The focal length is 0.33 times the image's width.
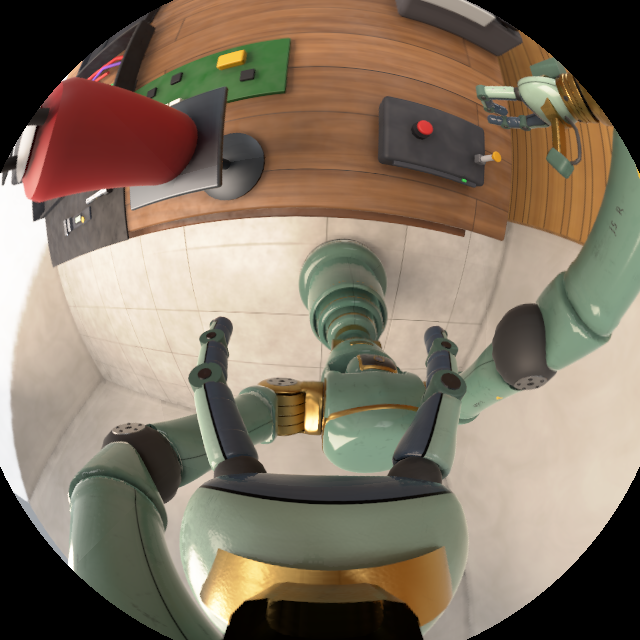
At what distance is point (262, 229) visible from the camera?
1083 millimetres

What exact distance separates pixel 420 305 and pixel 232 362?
1463 mm

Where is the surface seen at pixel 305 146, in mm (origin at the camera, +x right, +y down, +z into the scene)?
(-27, -329, 307)

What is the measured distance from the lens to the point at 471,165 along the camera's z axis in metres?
0.252

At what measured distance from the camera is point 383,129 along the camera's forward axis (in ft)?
0.814

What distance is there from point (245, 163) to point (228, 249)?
93.4 cm

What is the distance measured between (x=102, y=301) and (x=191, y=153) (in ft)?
7.848

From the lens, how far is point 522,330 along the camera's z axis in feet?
0.407

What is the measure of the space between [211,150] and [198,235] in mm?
1172

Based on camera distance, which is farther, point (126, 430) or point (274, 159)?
point (274, 159)

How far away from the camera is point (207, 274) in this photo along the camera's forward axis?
1.221 m

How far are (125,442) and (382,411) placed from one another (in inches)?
12.25

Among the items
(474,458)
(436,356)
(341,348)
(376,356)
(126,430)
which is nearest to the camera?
(436,356)

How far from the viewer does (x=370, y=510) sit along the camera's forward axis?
0.84 inches

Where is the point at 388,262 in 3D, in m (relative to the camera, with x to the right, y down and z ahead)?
(0.396, -0.333, 1.154)

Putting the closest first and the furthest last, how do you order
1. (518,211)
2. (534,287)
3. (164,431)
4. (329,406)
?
(164,431) < (329,406) < (518,211) < (534,287)

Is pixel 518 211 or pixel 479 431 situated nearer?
pixel 518 211

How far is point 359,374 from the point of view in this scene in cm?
35.2

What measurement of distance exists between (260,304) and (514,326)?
1.314 m

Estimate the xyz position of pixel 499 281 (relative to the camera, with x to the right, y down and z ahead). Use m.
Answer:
(1.280, -0.274, 1.114)

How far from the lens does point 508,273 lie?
1.014 m

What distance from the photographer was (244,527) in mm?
18

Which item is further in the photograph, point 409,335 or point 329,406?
point 409,335
